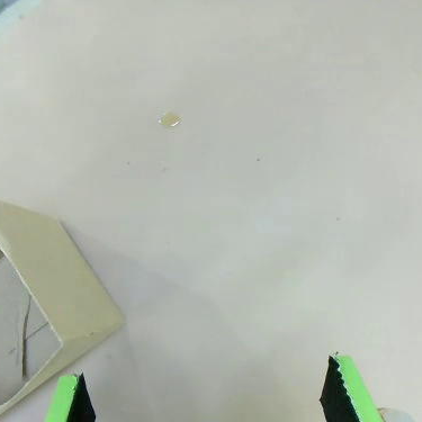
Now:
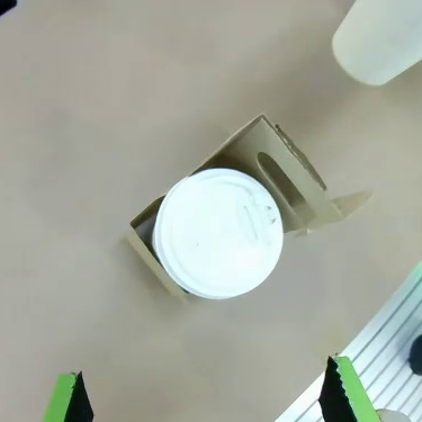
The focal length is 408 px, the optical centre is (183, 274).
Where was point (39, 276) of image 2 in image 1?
[240, 333]
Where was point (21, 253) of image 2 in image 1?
[210, 288]
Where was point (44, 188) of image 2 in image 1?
[259, 173]
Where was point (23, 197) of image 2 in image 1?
[219, 185]
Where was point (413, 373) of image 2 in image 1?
out of view
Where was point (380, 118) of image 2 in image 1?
out of view
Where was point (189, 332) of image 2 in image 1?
out of view
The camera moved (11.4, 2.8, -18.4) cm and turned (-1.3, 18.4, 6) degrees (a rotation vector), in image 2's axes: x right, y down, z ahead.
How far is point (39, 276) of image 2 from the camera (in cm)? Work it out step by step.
In image 1: (240, 333)
Lens distortion: too large to triangulate
Estimated depth: about 41.9 cm
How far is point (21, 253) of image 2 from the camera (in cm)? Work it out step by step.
In image 1: (210, 288)
Lens distortion: too large to triangulate
Estimated depth: about 41.6 cm
